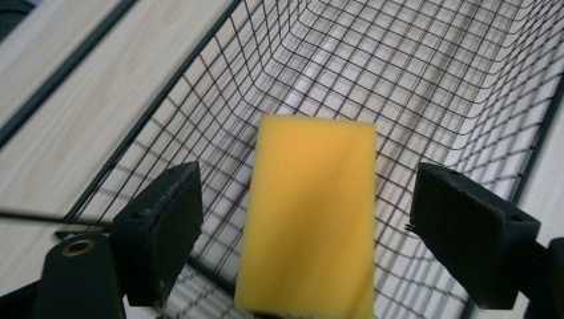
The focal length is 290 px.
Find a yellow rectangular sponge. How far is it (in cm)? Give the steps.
Pixel: (309, 213)
Edge pixels: (246, 212), (375, 223)
Apparent size = √((375 − 246)² + (223 − 212)²) = 129 px
True size ≈ 6.9 cm
Distance = focal length × true size / apparent size = 290 × 6.9 / 129 = 15.5 cm
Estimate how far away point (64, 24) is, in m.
0.242
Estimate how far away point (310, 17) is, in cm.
22.7
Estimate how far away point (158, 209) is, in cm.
6.9
